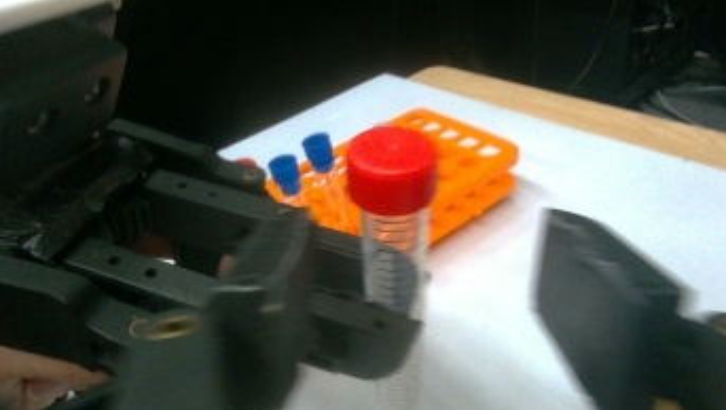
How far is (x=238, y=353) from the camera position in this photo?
0.07 metres

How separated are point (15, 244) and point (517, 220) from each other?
0.31 m

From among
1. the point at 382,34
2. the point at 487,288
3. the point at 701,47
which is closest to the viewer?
the point at 487,288

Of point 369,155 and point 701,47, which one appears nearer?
point 369,155

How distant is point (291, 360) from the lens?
3.18 inches

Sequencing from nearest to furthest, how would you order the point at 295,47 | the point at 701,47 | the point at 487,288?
1. the point at 487,288
2. the point at 295,47
3. the point at 701,47

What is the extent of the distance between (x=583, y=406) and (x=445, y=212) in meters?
0.16

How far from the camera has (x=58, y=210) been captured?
122mm

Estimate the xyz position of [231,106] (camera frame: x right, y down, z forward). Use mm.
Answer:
(-315, -237, 1129)

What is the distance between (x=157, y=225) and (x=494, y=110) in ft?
1.41

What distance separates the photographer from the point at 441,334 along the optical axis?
280 millimetres

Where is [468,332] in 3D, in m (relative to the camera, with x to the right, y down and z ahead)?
(0.065, 0.079, 0.277)

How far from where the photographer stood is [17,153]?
110 mm

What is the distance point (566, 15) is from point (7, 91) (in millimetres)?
1555

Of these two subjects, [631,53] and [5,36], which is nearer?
[5,36]

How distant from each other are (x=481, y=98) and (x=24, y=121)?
531mm

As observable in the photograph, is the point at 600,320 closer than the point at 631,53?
Yes

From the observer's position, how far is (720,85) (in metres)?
1.65

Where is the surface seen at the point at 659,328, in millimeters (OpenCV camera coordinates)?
(43, 18, 64)

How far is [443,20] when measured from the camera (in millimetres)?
1597

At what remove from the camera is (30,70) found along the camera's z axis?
10.5cm

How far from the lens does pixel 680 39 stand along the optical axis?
170.2 cm

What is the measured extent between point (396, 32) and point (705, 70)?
48.15 inches
